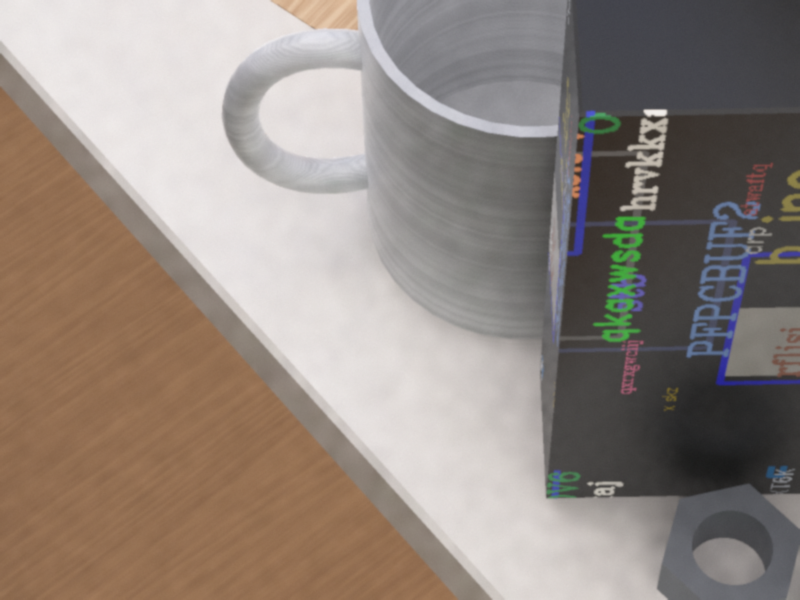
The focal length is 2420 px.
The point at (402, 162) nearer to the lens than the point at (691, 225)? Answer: Nope
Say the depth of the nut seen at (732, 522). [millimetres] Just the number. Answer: 620
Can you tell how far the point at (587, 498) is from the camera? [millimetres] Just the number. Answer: 635
